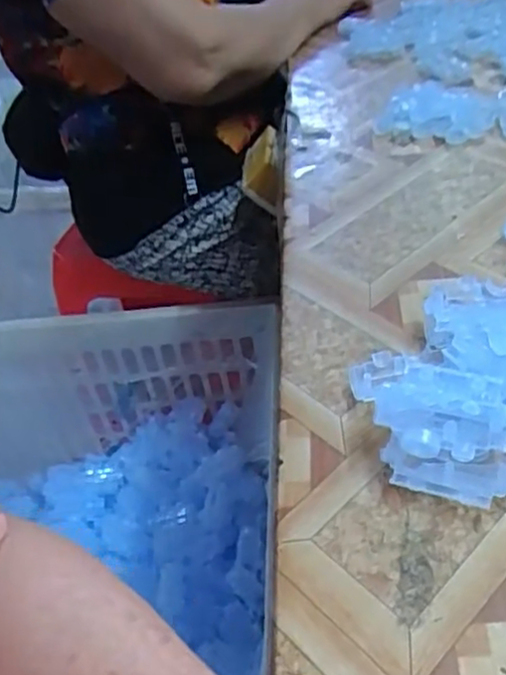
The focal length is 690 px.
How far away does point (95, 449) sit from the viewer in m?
1.185

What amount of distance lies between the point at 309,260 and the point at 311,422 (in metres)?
0.162

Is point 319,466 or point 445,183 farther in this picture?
point 445,183

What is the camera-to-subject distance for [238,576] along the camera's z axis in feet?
2.830

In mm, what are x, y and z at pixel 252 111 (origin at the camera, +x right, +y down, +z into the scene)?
(1, -261, 838)

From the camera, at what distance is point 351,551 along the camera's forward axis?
0.328 m

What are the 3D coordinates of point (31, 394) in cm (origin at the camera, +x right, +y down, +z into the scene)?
(-34.9, 9.2, 112.7)

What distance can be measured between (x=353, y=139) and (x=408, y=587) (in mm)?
461

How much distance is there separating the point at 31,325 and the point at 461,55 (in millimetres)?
674

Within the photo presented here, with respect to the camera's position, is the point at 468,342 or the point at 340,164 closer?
the point at 468,342

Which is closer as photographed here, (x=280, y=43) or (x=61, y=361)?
(x=280, y=43)

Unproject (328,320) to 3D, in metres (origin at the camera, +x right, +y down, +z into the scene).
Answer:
(0.051, -0.011, 0.461)

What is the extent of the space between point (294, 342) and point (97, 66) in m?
0.505

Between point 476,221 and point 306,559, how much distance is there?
314mm

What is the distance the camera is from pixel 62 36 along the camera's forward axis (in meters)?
0.810

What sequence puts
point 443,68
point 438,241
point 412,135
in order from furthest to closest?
point 443,68 → point 412,135 → point 438,241

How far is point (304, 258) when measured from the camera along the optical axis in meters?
0.522

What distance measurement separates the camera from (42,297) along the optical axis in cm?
148.9

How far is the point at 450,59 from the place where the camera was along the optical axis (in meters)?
0.741

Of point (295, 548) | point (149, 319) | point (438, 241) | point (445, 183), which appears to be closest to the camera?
point (295, 548)

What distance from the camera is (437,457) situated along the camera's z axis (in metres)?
0.342

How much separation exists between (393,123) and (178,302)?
46.5cm

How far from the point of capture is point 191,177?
0.884 meters
